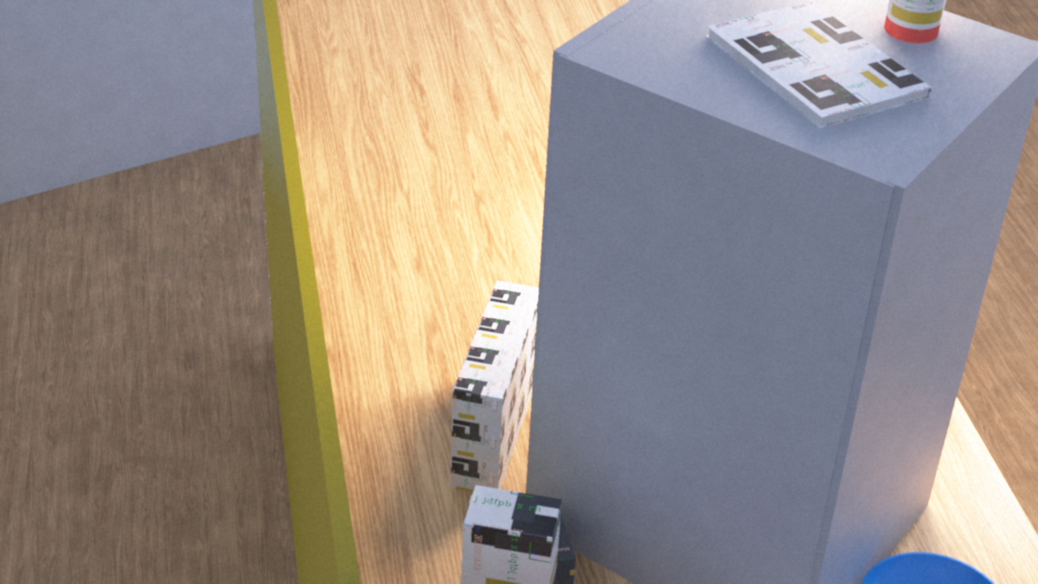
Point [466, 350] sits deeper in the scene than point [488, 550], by 0.5 m.
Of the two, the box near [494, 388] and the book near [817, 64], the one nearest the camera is the book.
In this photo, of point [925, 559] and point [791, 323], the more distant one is point [925, 559].
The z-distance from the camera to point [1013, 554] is 1.9 m.
